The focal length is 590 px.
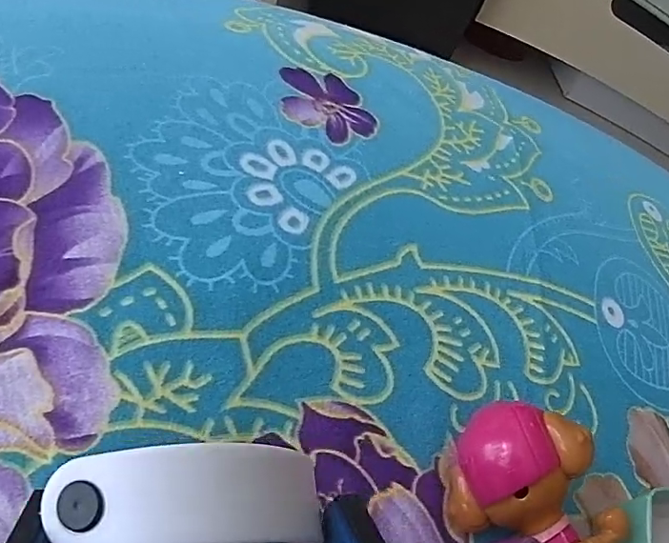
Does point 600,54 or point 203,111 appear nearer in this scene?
point 203,111

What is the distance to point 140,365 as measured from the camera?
0.161 m

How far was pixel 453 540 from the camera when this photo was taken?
0.171 metres

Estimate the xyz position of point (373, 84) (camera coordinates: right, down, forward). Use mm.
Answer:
(21, -89, 271)

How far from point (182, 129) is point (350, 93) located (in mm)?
83

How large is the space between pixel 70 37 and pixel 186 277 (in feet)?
0.458

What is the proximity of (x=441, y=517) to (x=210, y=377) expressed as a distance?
0.283 feet

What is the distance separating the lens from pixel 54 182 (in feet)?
0.615

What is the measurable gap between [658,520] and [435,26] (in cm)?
115.1

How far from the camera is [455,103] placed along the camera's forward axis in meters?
0.289

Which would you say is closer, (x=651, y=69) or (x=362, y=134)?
(x=362, y=134)

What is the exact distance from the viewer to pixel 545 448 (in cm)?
15.7

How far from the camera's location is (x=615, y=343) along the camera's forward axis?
244 millimetres

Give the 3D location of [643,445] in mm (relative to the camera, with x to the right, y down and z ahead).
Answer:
(138, 67, 222)

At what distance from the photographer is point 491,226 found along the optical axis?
24.8cm

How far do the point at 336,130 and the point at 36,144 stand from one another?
12.1cm

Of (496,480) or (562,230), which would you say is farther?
(562,230)

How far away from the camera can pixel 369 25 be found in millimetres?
1173

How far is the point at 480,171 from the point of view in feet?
0.871

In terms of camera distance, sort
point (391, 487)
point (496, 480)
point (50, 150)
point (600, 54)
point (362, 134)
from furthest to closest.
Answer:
point (600, 54)
point (362, 134)
point (50, 150)
point (391, 487)
point (496, 480)

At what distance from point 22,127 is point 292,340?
0.131 m

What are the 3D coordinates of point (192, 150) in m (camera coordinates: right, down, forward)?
(-0.052, -0.047, 0.214)

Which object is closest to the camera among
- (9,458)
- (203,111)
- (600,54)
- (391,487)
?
(9,458)
